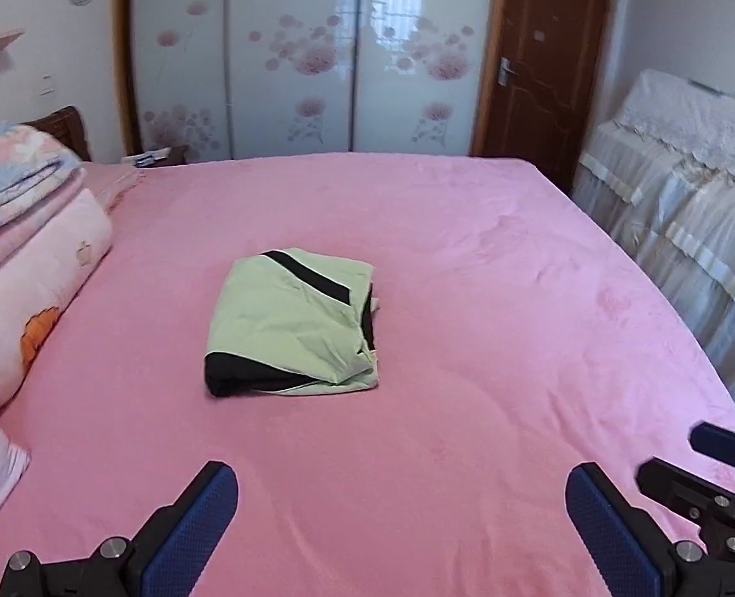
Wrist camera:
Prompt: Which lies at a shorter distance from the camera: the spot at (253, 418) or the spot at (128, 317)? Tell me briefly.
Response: It's the spot at (253, 418).

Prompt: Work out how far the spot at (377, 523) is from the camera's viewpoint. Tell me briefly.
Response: About 40 centimetres.

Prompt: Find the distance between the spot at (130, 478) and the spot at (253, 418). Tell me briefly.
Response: Close to 21 centimetres.

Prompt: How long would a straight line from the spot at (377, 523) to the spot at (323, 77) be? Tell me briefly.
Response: They're about 216 centimetres apart.

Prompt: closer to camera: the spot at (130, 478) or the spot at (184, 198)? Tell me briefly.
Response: The spot at (130, 478), by the look of it.

